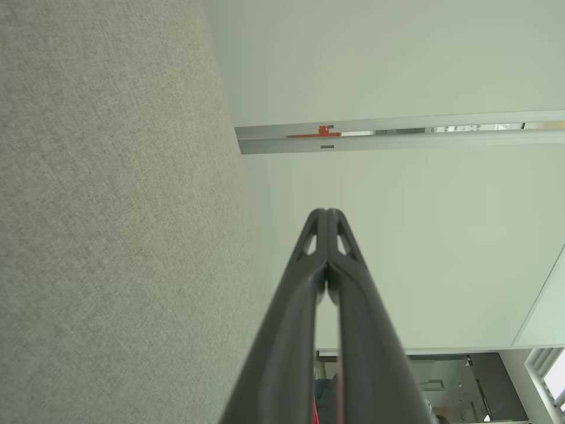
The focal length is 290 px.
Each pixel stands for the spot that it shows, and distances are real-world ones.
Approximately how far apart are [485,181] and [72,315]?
0.874 m

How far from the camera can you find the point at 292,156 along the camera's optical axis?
772mm

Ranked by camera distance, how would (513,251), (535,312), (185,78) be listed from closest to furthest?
(185,78) < (513,251) < (535,312)

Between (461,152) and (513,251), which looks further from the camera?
(513,251)

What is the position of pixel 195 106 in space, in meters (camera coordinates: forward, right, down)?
(0.300, -0.088, -0.108)

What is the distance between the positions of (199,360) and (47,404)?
0.151 m

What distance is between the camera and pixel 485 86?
582mm

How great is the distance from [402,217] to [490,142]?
0.305 m

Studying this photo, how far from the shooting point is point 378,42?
57.8 cm

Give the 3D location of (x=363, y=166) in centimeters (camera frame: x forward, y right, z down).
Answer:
(75.0, 22.2, -12.5)

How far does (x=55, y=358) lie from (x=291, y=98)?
2.112ft

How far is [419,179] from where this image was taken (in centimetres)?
74.5

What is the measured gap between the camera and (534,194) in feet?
2.318

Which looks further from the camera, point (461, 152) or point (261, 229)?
point (261, 229)

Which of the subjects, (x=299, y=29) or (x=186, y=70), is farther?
(x=299, y=29)

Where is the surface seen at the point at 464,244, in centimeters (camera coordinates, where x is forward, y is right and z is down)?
(84.3, 57.9, 10.4)

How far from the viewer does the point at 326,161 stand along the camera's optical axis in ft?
2.503

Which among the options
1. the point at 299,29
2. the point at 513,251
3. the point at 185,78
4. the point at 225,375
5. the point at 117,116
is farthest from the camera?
the point at 513,251

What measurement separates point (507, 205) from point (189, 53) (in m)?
0.878

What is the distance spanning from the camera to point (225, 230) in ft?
1.185

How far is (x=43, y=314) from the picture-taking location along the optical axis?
6.17 inches

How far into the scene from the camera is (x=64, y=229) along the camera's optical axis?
0.167 metres

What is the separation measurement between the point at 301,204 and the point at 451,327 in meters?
0.813
